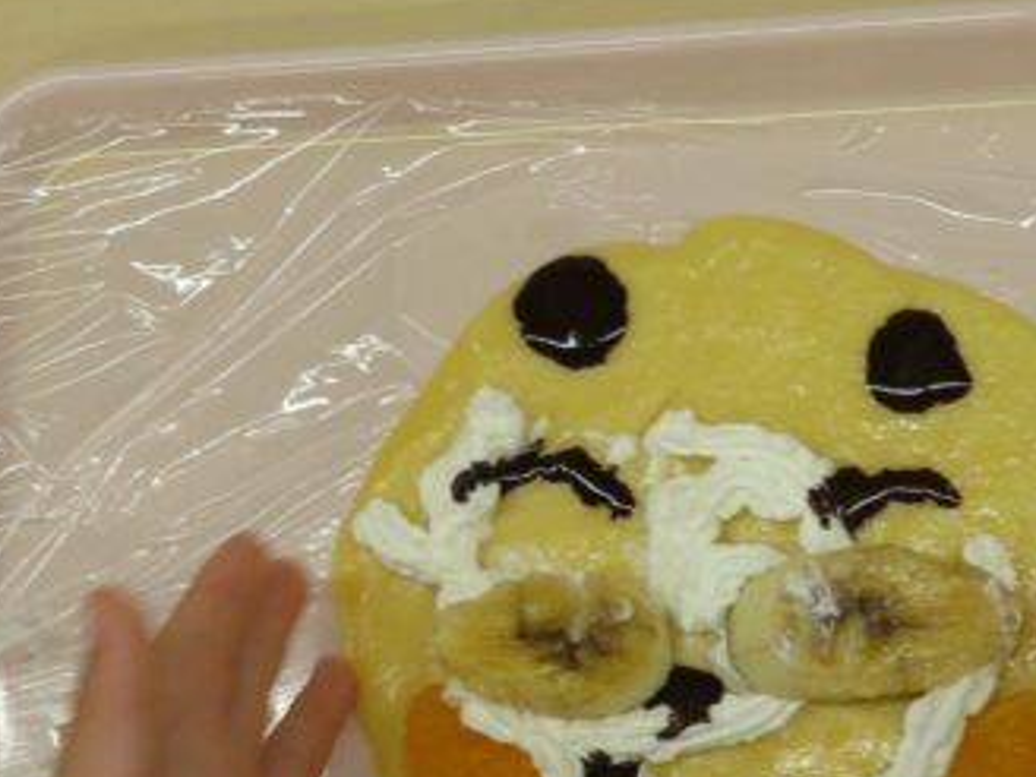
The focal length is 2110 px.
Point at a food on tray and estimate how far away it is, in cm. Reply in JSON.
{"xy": [734, 630], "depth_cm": 41.4}
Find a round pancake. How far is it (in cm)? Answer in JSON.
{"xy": [819, 396], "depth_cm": 42.8}
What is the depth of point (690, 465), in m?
0.43
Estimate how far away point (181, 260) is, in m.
0.45
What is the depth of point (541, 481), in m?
0.43
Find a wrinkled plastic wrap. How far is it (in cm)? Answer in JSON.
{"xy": [945, 153], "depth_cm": 43.2}
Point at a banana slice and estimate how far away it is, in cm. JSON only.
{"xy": [867, 626], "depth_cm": 40.5}
